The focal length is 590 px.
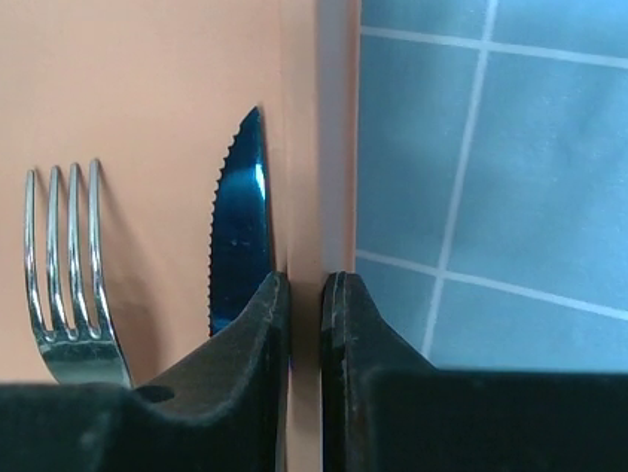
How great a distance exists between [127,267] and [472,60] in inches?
5.18

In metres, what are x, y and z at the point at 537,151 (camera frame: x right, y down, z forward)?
(0.077, -0.029, 0.196)

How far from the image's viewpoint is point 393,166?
8.47 inches

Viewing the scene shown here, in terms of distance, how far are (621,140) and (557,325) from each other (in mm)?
68

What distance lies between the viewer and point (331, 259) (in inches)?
6.07

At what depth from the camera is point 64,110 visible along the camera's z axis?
17.0 centimetres

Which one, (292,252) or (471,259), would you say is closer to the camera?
(292,252)

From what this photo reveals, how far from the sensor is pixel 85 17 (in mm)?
161

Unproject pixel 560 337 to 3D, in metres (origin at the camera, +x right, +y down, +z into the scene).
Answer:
(0.088, 0.036, 0.206)

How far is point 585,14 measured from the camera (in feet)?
0.595

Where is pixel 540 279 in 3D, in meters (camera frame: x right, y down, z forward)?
(0.081, 0.015, 0.204)

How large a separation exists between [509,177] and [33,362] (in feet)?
0.564

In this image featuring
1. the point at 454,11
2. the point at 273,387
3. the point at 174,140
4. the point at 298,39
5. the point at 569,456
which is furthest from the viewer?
the point at 454,11

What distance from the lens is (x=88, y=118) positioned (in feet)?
0.552

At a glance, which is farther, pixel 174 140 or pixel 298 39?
pixel 174 140

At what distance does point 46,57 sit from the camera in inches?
6.56

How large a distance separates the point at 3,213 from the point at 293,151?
0.329 feet

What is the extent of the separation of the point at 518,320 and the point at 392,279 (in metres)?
0.049

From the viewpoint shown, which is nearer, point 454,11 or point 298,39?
point 298,39

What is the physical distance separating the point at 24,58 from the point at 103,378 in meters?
0.095

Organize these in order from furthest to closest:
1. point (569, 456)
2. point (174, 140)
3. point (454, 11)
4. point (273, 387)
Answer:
point (454, 11) → point (174, 140) → point (273, 387) → point (569, 456)

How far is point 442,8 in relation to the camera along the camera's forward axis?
7.77 inches

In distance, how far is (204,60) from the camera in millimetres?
157
